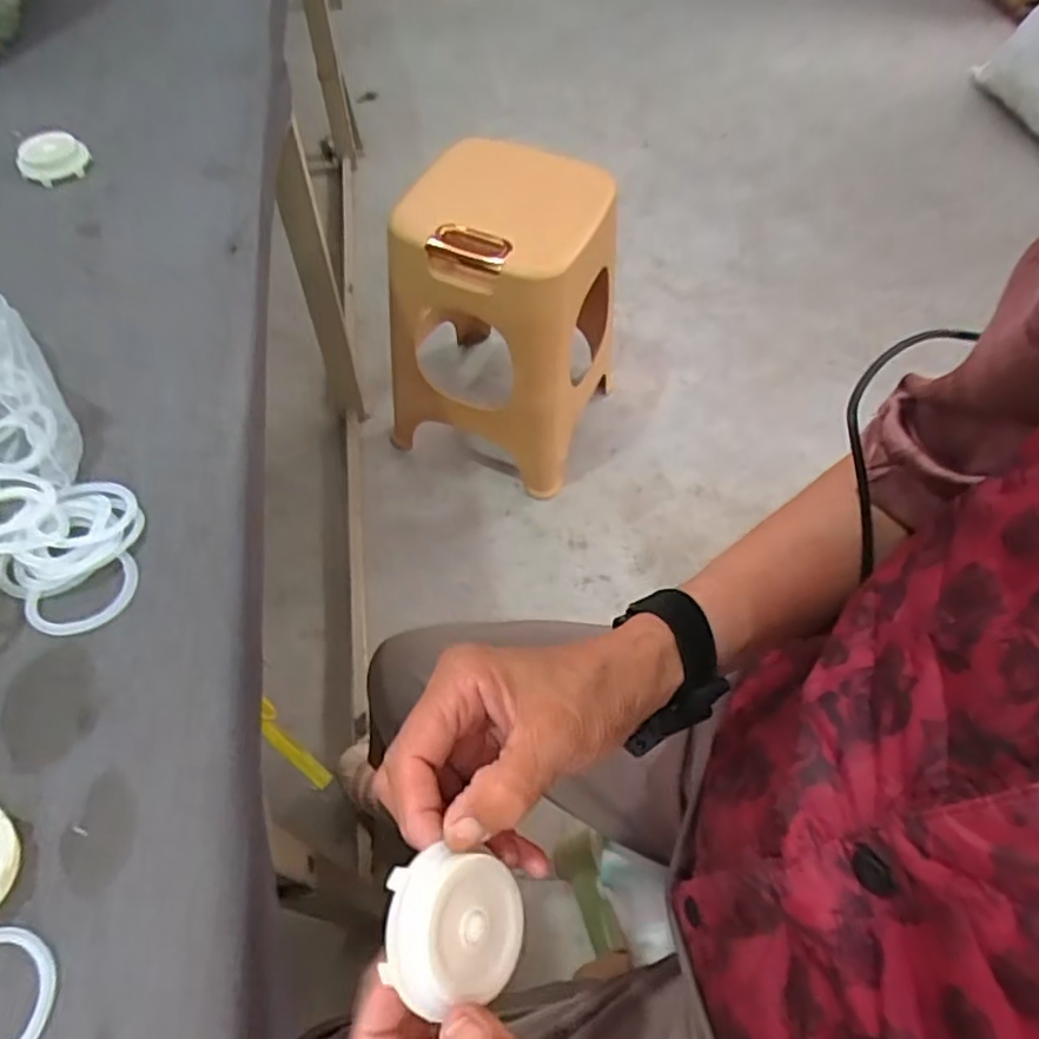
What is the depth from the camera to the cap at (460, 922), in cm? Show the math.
Opposite edges: (439, 842), (439, 1024)
Actual span across the line of sight ≈ 6.8 cm
Span in the image = 1024 - 842 = 182 px
Focal length ≈ 690 px
Depth = focal length · actual span / span in the image = 690 · 6.8 / 182 = 25.8 cm
